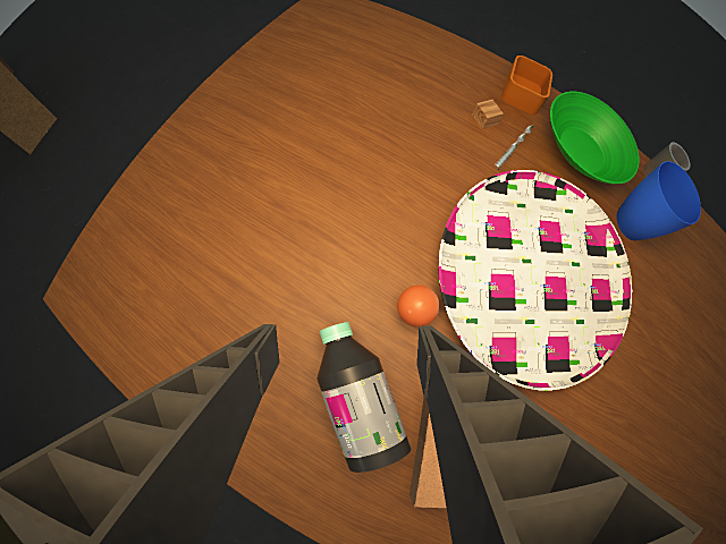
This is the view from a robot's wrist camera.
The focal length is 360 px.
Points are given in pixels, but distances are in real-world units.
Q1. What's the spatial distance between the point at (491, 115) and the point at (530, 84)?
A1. 13 centimeters

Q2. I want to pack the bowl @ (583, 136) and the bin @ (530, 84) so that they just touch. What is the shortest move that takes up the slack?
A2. 1 centimeter

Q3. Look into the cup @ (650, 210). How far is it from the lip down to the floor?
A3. 10 centimeters

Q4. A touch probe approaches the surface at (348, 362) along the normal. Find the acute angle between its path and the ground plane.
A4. 56 degrees

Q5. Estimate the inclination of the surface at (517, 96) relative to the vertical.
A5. 0 degrees

